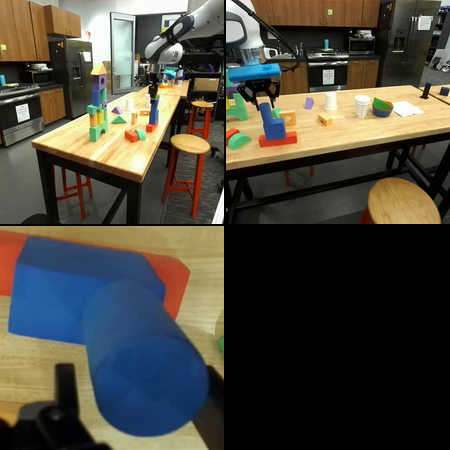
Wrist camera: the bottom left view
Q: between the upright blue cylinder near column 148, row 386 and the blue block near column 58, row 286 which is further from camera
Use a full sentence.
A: Comparing the blue block near column 58, row 286 and the upright blue cylinder near column 148, row 386, the more distant object is the blue block.
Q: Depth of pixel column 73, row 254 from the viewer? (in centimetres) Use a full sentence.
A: From the viewpoint of this photo, pixel column 73, row 254 is 24.1 cm away.
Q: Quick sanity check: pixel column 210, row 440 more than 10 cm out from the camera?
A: yes
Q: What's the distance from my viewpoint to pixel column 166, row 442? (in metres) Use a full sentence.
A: From the lens, pixel column 166, row 442 is about 0.382 m away.
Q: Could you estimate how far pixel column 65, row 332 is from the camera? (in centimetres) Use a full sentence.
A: From where the picture was taken, pixel column 65, row 332 is about 21.6 cm away.
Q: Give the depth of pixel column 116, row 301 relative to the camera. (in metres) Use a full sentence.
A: From where the picture was taken, pixel column 116, row 301 is about 0.180 m away.
